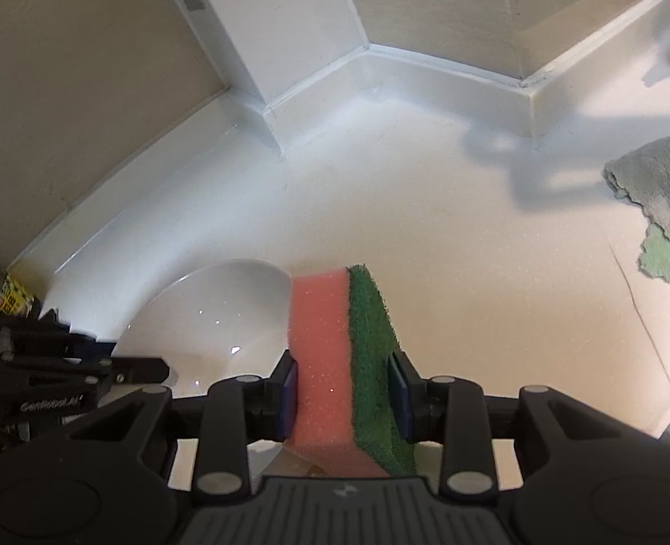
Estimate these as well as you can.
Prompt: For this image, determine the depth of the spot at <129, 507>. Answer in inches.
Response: about 1.9 in

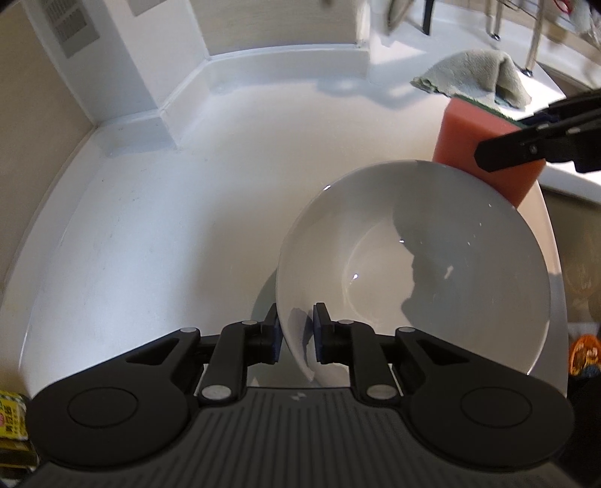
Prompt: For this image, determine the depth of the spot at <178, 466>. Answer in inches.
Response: about 1.4 in

